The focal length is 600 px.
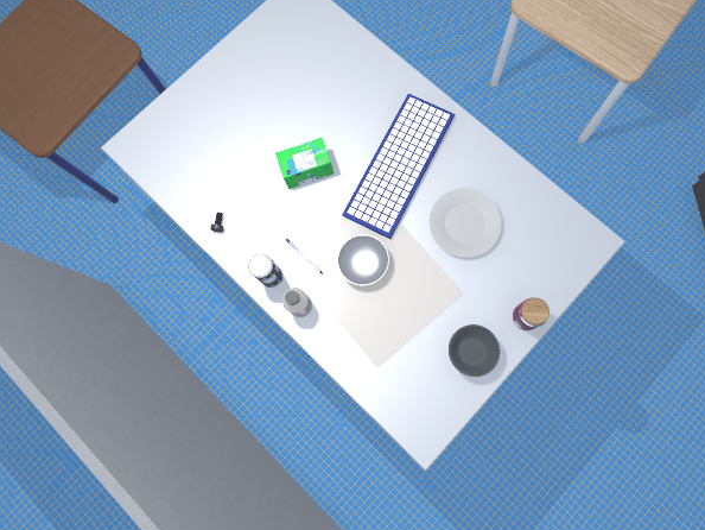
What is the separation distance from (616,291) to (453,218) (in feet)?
2.868

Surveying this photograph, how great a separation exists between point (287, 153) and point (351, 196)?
182 millimetres

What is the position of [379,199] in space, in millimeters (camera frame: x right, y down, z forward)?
(65, -159, 1428)

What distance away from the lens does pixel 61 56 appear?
1.779 m

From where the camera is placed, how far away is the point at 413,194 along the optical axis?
4.710 ft

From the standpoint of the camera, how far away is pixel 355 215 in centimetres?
142.3

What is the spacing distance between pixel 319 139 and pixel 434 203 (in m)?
0.313

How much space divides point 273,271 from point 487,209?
524 millimetres

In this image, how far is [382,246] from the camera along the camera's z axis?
139.1cm

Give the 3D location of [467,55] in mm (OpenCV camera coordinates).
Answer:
(430, -788, 2197)

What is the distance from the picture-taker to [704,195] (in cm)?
190.5

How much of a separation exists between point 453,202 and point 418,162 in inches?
5.18

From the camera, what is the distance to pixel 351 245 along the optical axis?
141.1cm

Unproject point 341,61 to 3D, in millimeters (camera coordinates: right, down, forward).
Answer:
(-29, -529, 1533)

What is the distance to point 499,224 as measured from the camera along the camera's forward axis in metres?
1.400

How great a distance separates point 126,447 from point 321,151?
73.9 cm

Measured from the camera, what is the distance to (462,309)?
4.524 feet

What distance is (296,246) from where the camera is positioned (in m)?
1.429
